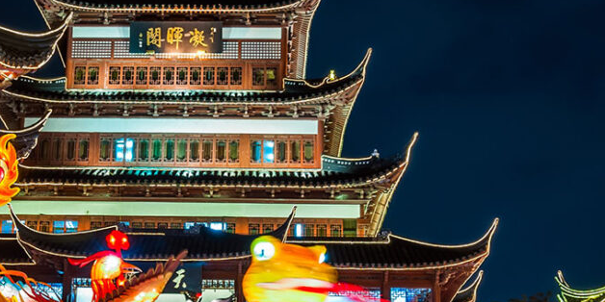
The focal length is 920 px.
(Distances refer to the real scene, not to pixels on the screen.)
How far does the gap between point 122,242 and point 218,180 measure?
13.7 meters

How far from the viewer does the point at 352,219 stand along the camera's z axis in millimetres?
26193

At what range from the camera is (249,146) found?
26858 millimetres

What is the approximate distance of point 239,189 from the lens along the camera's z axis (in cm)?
2551

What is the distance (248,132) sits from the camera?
1062 inches

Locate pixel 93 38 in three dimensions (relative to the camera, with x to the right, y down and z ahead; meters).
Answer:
(-6.38, -3.45, 27.88)

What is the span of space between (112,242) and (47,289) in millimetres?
1897

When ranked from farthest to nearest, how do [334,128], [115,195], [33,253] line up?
[334,128]
[115,195]
[33,253]

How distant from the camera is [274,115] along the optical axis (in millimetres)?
27072

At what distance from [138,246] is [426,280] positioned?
7.00 meters

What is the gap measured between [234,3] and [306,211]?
6.75 meters

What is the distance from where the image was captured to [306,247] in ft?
21.4

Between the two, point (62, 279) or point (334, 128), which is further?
point (334, 128)

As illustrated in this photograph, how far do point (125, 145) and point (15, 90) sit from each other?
353 centimetres

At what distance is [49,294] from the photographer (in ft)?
39.8

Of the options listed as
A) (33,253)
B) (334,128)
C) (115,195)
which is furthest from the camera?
(334,128)

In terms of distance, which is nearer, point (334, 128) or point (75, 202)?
point (75, 202)

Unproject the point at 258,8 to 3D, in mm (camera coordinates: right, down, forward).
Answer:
(-1321, -4273, 27655)

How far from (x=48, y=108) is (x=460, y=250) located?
12430mm

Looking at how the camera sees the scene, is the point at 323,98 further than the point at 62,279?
Yes

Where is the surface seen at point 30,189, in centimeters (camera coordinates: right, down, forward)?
(-759, 109, 2518)

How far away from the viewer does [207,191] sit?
25472 millimetres

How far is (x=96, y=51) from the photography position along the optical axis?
27.8 meters
